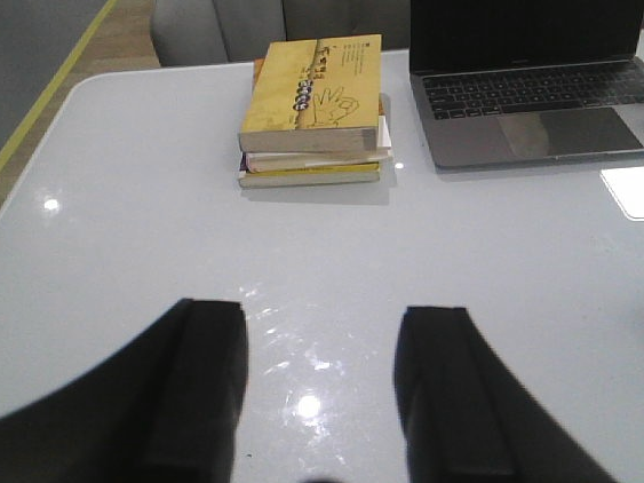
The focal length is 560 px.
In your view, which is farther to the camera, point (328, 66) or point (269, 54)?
point (269, 54)

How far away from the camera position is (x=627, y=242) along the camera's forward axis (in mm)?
513

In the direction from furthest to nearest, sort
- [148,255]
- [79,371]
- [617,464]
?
[148,255]
[79,371]
[617,464]

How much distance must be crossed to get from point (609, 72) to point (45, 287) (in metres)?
0.699

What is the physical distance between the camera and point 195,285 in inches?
20.17

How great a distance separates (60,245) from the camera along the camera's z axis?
1.849 ft

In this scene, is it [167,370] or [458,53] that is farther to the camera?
[458,53]

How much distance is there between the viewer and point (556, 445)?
76 millimetres

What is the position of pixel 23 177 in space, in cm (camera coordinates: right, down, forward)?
(-34.5, -7.4, 65.3)

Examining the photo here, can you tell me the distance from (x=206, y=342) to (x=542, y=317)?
1.357 feet

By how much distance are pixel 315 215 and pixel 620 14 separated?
1.615 feet

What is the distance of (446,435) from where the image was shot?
7.9 centimetres

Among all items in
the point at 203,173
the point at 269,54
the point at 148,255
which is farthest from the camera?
the point at 269,54

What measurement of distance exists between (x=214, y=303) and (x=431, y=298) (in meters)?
0.389

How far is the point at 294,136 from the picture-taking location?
0.576 meters

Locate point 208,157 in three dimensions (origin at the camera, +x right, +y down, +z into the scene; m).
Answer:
(-0.134, -0.099, 0.658)

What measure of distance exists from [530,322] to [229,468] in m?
0.412

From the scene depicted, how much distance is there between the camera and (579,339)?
17.47 inches

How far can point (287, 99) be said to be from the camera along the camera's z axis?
0.618 m

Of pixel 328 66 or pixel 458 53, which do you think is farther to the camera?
pixel 458 53

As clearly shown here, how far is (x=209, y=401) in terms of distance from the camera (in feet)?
0.284

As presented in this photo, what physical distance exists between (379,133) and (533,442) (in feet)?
1.793

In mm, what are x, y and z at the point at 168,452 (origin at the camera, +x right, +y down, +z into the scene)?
(-21, 28, 78)
